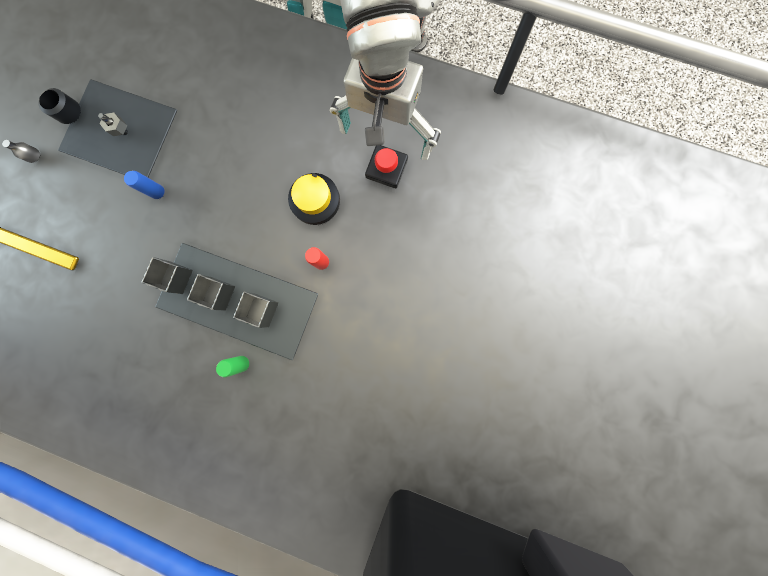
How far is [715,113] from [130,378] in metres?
2.343

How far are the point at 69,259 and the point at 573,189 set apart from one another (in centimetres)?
109.2

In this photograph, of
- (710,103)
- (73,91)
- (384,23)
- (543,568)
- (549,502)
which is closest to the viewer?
(384,23)

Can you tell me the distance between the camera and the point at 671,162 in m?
0.780

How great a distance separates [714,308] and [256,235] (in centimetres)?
96.4

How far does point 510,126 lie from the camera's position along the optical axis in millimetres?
799

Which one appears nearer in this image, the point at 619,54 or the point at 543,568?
the point at 543,568

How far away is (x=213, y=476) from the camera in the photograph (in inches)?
29.72

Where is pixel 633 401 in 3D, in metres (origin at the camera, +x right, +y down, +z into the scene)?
(0.502, 0.228, 0.740)

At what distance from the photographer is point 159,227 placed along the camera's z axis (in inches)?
31.71

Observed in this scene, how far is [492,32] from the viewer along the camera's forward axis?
5.466 ft

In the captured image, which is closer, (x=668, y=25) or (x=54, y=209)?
(x=54, y=209)

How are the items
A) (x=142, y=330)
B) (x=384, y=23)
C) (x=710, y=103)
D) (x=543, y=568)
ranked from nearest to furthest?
(x=384, y=23), (x=543, y=568), (x=142, y=330), (x=710, y=103)

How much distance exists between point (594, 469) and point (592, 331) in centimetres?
27.3

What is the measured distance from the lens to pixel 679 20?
1.642m

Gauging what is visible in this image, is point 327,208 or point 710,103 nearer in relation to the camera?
point 327,208

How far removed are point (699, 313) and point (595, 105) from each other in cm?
125.3

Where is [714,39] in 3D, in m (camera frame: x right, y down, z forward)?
(1.463, -1.100, 1.628)

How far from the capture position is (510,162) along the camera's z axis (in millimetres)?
792

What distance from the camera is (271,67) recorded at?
0.830 meters

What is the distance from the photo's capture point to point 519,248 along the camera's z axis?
2.542ft

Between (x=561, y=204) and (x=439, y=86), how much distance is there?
370mm

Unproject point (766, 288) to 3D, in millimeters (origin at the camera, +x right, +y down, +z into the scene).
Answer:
(781, 1, 751)
